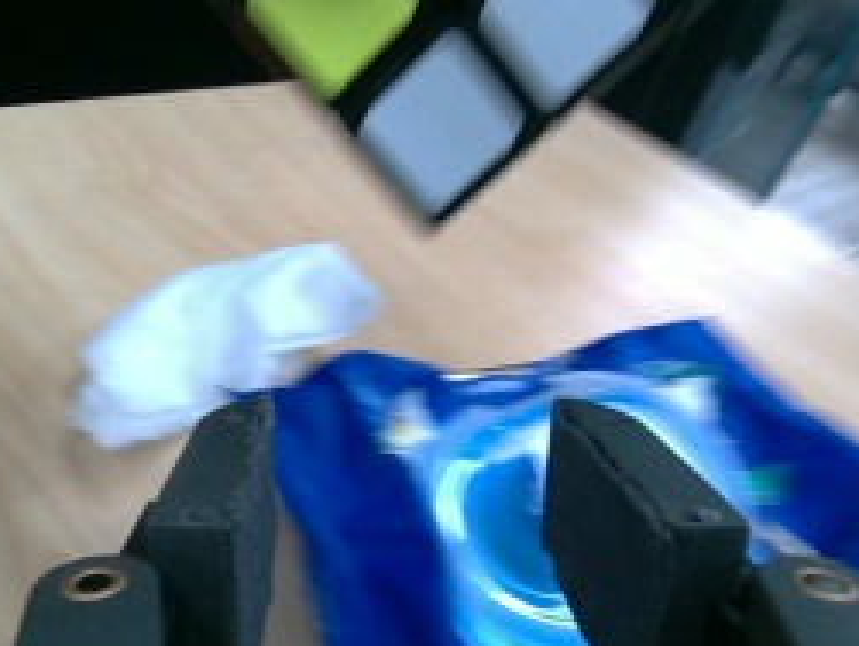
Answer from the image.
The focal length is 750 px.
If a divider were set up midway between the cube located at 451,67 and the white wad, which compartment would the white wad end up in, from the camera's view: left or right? left
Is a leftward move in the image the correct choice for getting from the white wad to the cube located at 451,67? no
